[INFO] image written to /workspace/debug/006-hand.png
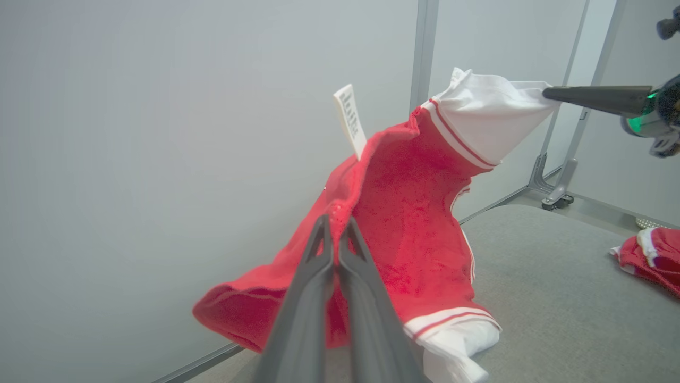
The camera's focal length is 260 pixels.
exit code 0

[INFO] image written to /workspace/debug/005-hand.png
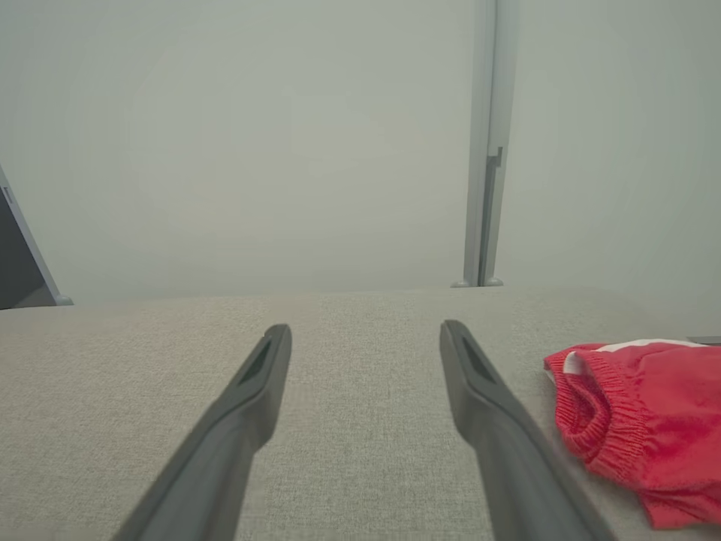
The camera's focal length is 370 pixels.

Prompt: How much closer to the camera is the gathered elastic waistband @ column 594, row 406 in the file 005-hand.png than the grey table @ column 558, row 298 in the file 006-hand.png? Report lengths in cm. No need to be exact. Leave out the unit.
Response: 14

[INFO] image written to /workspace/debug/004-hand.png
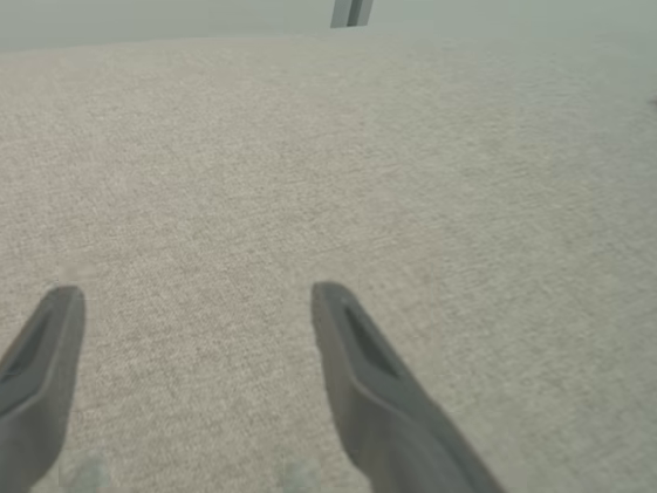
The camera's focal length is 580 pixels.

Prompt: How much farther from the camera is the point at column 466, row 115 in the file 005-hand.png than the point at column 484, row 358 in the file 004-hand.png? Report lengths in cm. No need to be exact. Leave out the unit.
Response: 48

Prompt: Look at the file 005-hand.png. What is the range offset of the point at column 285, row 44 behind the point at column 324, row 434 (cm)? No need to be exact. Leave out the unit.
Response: 36

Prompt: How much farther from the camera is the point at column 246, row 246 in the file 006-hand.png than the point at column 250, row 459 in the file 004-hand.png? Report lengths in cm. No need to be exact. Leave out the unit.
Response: 37

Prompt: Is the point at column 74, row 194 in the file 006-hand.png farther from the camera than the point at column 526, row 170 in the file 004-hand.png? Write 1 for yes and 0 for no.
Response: 1

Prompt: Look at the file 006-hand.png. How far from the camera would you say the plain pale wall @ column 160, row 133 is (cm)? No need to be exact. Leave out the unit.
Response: 36

